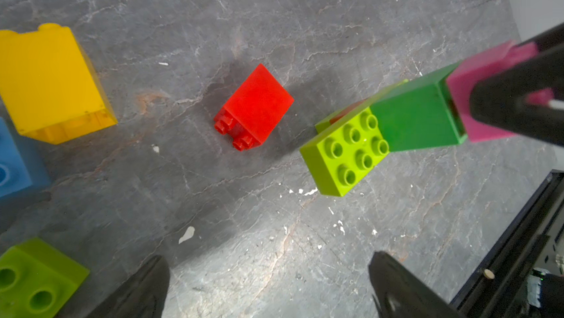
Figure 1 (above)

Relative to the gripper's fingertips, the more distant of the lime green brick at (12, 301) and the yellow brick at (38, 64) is the yellow brick.
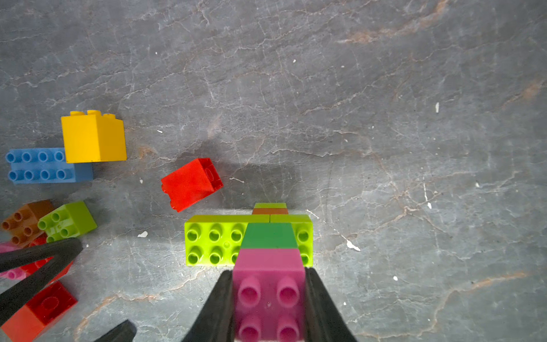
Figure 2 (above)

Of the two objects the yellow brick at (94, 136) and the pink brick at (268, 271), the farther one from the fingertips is the yellow brick.
